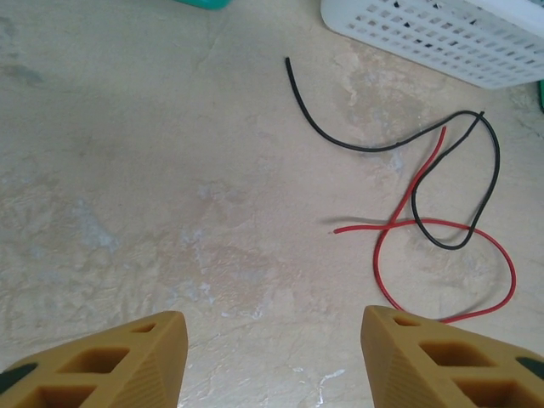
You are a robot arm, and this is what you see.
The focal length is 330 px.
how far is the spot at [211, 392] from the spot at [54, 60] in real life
around 8.5 inches
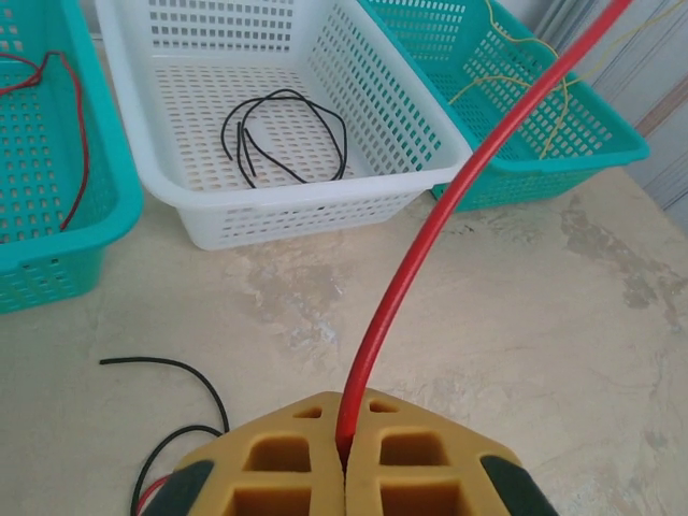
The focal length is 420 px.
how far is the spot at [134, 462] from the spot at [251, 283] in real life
around 5.8 inches
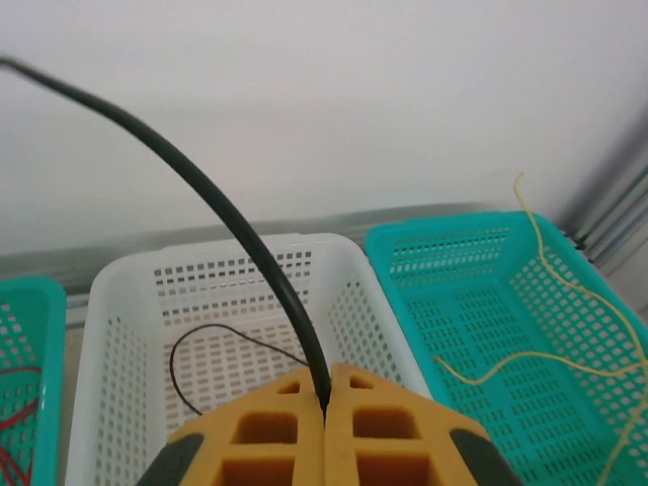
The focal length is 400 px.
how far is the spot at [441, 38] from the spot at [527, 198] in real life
around 14.2 inches
